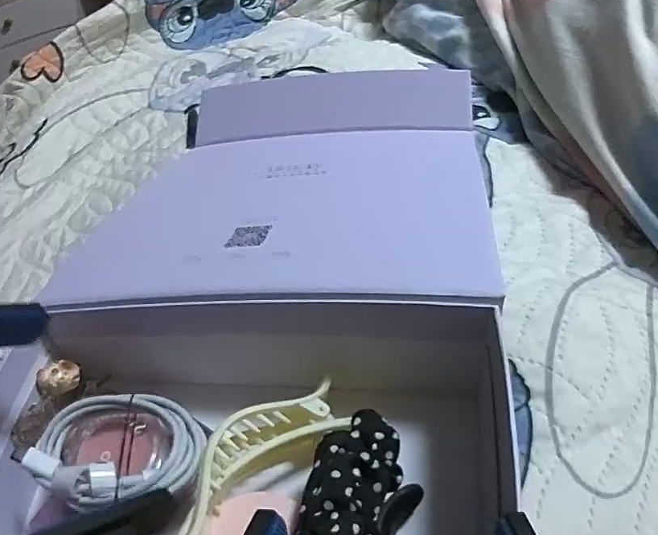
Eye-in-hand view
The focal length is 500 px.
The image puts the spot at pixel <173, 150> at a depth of 40.4 centimetres.
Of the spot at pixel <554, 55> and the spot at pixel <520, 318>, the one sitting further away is the spot at pixel <554, 55>.
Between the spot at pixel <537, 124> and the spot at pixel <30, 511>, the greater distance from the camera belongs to the spot at pixel <537, 124>.
